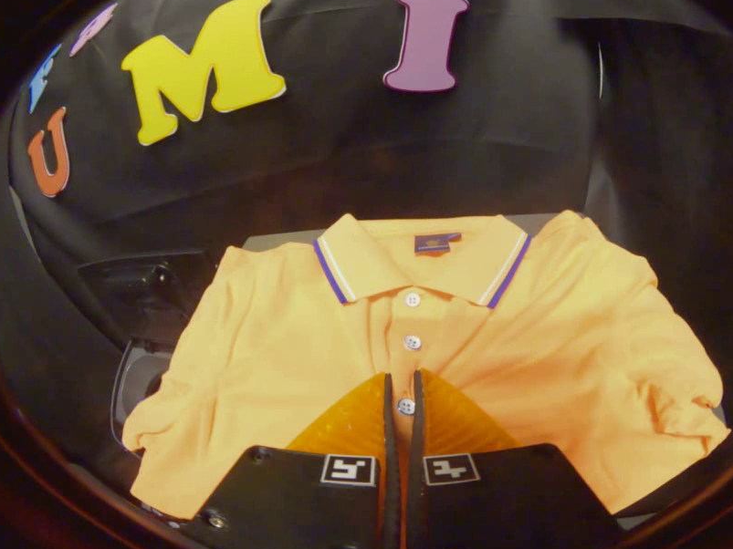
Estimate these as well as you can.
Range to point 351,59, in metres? Its depth is about 0.385 m.
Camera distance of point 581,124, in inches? 15.2 in from the camera.
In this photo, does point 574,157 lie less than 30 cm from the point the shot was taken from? nope
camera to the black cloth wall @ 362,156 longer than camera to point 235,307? yep
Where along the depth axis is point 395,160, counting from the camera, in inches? That's 21.3 in.
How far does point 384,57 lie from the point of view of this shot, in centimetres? The camera is 38.4 cm from point 384,57.
